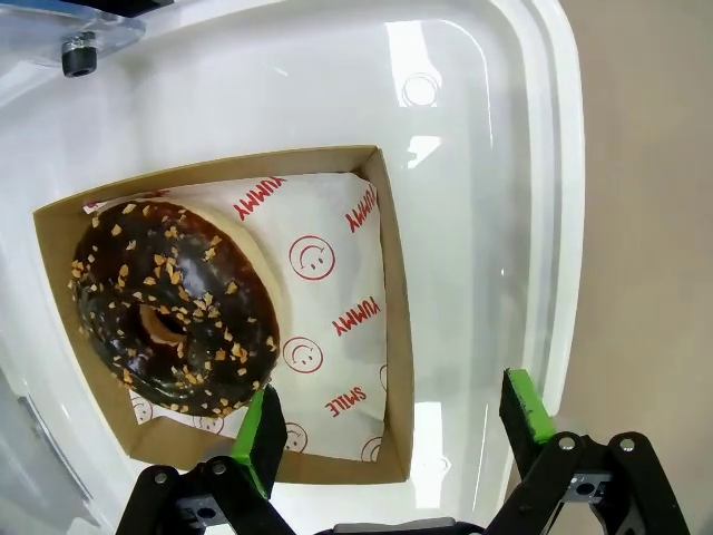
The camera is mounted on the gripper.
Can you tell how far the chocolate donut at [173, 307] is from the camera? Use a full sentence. Judging by eye, the chocolate donut at [173, 307] is 124 millimeters from the camera.
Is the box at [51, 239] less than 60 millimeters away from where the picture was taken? no
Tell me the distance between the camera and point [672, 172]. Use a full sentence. Point [672, 172] appears at a camera distance of 133 millimeters.
